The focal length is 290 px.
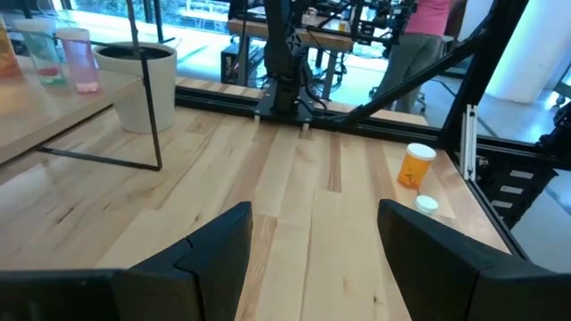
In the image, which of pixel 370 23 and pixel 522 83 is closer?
pixel 370 23

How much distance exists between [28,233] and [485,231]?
592 mm

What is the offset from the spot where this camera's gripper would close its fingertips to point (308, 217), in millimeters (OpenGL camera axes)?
(18, -56, -294)

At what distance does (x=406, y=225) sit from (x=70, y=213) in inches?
16.21

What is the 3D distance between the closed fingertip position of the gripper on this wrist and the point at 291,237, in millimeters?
269

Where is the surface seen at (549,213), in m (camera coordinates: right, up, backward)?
(1.795, -0.346, -1.970)

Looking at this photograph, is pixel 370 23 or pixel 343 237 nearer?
pixel 343 237

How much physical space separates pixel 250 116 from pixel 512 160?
0.577m

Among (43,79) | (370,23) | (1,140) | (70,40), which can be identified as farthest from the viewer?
(370,23)

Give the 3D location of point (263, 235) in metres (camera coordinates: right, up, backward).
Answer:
(-0.031, -0.092, -0.365)

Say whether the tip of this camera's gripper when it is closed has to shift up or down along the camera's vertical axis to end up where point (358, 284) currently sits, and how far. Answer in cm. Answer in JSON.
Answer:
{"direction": "down", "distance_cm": 11.6}

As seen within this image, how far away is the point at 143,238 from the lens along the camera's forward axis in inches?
13.30

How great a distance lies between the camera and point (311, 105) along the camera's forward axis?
0.678 metres

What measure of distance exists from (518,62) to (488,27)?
398.9 centimetres

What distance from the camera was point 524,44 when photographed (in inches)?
133.69

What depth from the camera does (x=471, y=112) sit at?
570 mm

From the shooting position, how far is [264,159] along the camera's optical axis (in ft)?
1.689

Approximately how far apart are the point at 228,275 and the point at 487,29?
62.8cm

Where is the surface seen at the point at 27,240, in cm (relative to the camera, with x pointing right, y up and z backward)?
(-28.9, -8.5, -31.7)

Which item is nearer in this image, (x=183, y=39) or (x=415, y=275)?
(x=415, y=275)

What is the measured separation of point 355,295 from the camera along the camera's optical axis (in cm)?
30.8

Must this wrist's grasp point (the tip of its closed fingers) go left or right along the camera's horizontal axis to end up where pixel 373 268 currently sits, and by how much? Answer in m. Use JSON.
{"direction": "right", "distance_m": 0.090}

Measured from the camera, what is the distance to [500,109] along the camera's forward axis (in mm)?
3601

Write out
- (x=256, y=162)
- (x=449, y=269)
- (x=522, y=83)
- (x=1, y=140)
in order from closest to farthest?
(x=449, y=269)
(x=1, y=140)
(x=256, y=162)
(x=522, y=83)

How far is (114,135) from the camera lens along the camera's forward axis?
1.710 ft

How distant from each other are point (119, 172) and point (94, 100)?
170 mm

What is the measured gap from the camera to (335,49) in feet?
5.984
